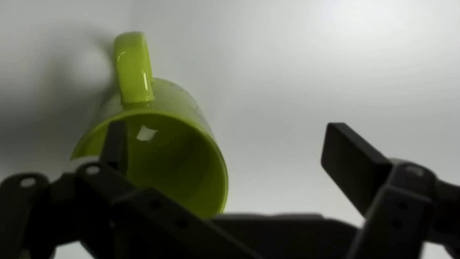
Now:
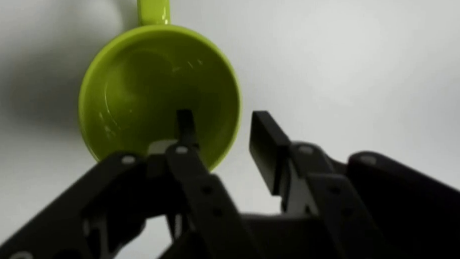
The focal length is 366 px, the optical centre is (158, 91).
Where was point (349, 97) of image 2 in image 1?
[379, 94]
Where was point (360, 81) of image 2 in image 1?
[387, 75]
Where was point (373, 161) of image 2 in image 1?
on the gripper
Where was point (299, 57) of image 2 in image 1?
[315, 73]
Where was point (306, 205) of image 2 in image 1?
on the gripper
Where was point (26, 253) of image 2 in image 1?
on the gripper
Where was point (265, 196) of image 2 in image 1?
[319, 209]
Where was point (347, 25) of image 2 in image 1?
[358, 24]
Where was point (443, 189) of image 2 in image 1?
on the gripper
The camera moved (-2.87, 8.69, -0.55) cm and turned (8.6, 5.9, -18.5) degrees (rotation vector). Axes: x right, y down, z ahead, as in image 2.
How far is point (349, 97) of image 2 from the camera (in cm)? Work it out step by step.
Same point in image 1: (379, 94)
Lens distortion: small
Without the rotation = (379, 94) rotated by (-8.6, -5.9, 18.5) degrees = (315, 210)
Disparity in y = 210 - 97 = 113 px
Pixels from centre = 210 - 91 = 119 px
Depth = (focal length * move down - pixels from centre * move ahead) / disparity = (366 * 8.69 - 119 * (-0.55)) / 113 = (3180.54 - (-65.45)) / 113 = 3245.99 / 113 = 28.7 cm
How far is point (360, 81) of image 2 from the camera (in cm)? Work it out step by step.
Same point in image 1: (387, 75)
Lens distortion: small
Without the rotation = (387, 75) rotated by (-8.6, -5.9, 18.5) degrees = (327, 194)
Disparity in y = 194 - 81 = 113 px
Pixels from centre = 194 - 91 = 103 px
Depth = (focal length * move down - pixels from centre * move ahead) / disparity = (366 * 8.69 - 103 * (-0.55)) / 113 = (3180.54 - (-56.65)) / 113 = 3237.19 / 113 = 28.6 cm
